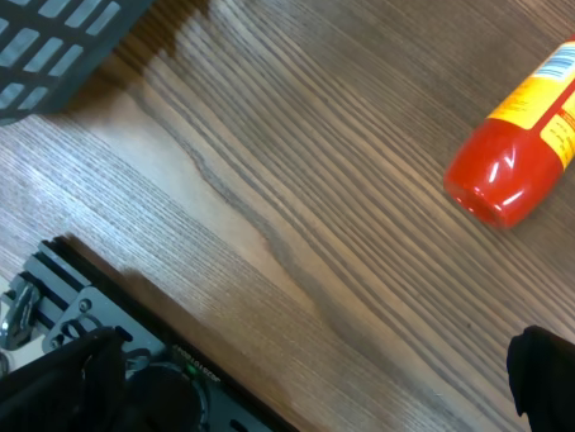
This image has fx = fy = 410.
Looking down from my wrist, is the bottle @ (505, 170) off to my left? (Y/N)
N
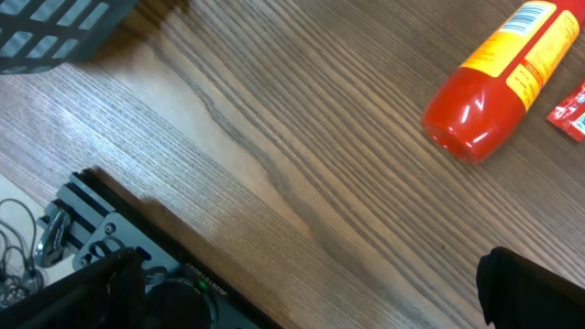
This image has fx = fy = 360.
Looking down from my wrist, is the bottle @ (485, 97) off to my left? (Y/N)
N
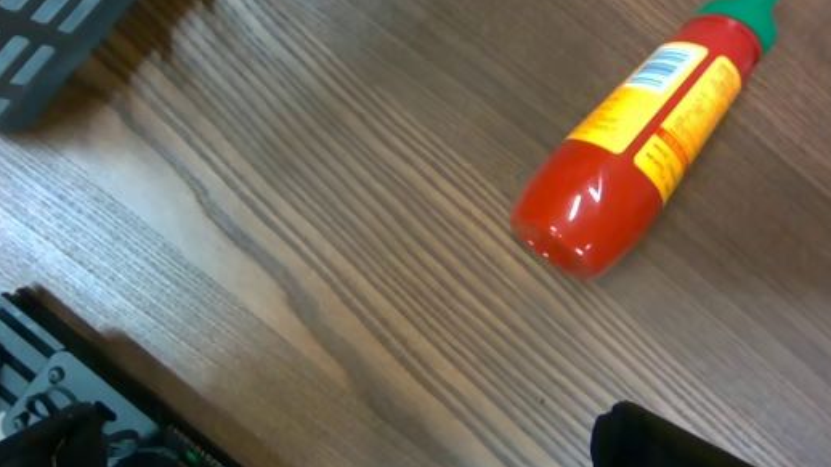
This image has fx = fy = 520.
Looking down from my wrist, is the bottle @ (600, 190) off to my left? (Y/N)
N
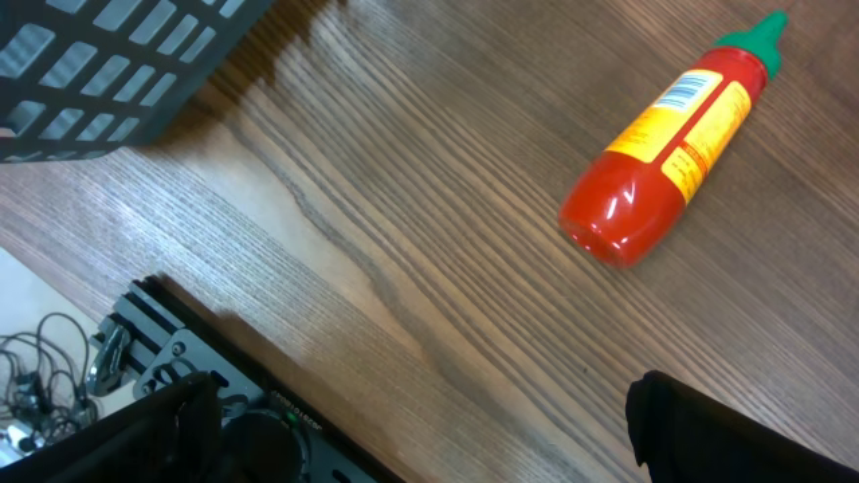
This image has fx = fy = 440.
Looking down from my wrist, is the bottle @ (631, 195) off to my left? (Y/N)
N
